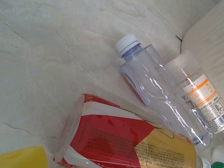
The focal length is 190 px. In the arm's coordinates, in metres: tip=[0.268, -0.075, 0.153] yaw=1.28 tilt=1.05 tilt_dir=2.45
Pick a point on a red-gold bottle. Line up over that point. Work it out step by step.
Red-gold bottle: at (132, 144)
Going straight down, the gripper lands at: (86, 165)
Gap right in the picture ~ 0.039 m
Gap up in the picture ~ 0.019 m
Picture right, in the arm's axes = (cos(yaw), sin(yaw)) = (cos(1.28), sin(1.28)) = (0.287, 0.958)
Picture up, in the arm's axes = (-sin(yaw), cos(yaw)) = (-0.958, 0.287)
Move = gap right * picture right + gap up * picture up = 0.039 * (0.287, 0.958) + 0.019 * (-0.958, 0.287) = (-0.007, 0.043) m
Target = tip + move = (0.268, -0.075) + (-0.007, 0.043) = (0.261, -0.032) m
Distance to move = sqrt((-0.007)**2 + 0.043**2) = 0.044 m
Already lined up (within 0.02 m)? 0.044 >= 0.02, so no
